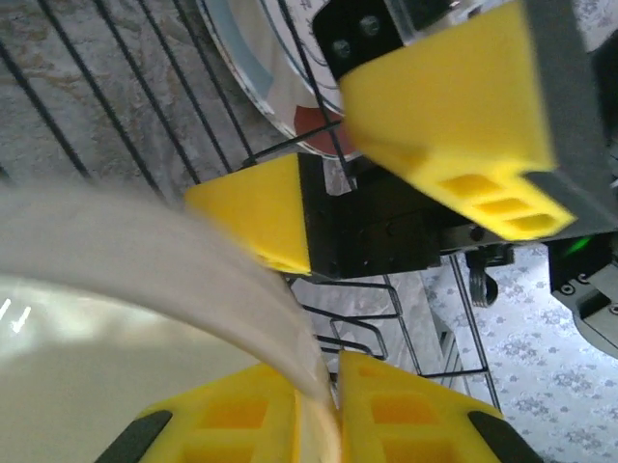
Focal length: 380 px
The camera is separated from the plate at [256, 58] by 26.6 cm.
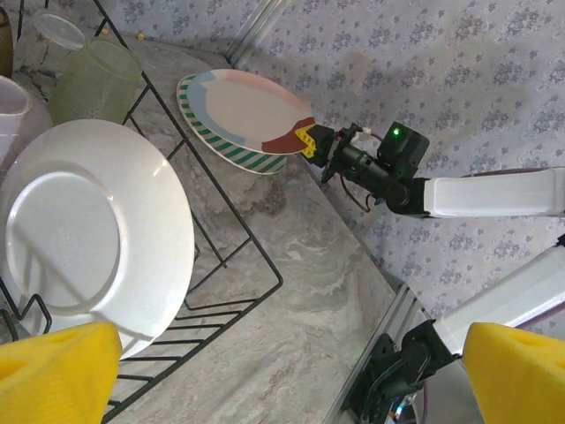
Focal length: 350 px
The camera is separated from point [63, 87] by 36.7 cm.
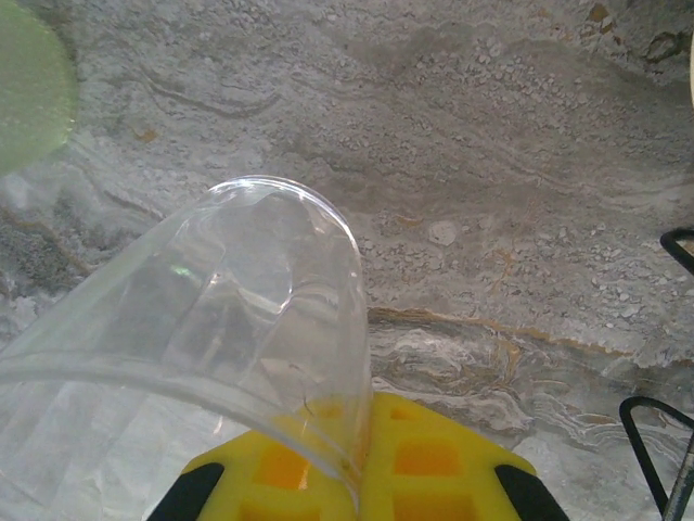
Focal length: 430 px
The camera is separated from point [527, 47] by 13.8 cm.
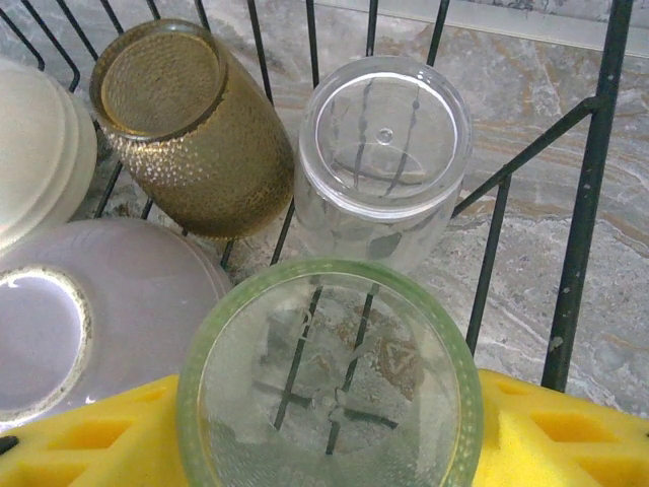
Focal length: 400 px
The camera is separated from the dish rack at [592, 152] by 10.3 cm.
